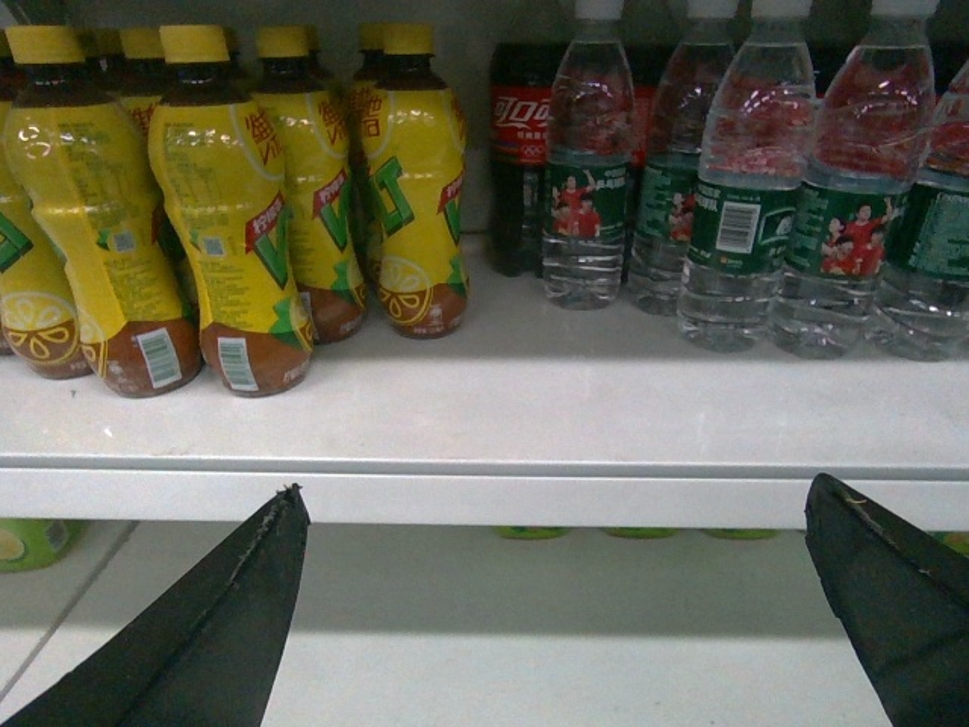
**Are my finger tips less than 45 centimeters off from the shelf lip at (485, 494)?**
Yes.

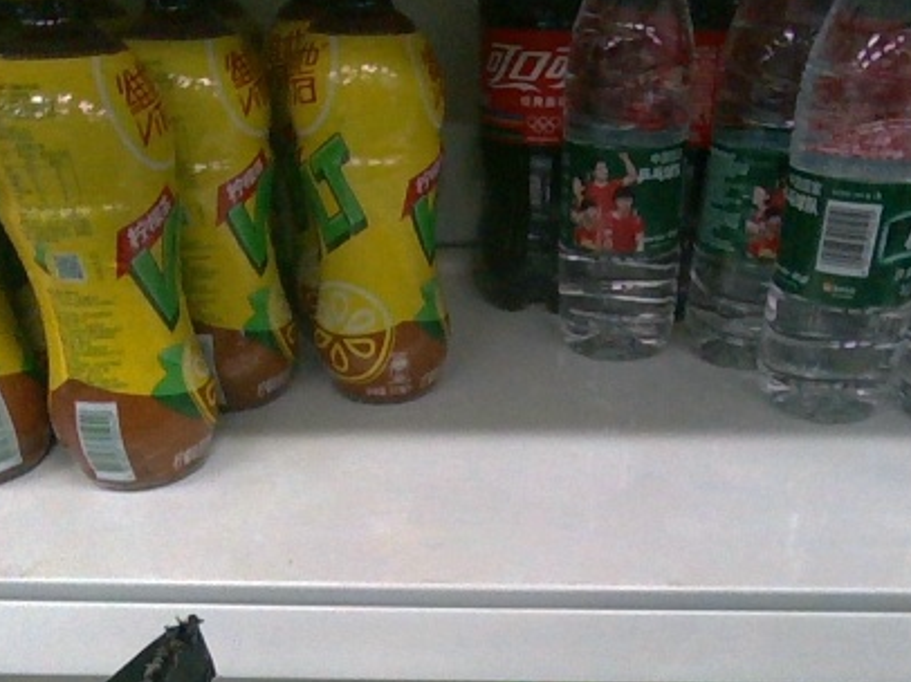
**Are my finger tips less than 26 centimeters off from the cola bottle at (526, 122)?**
No.

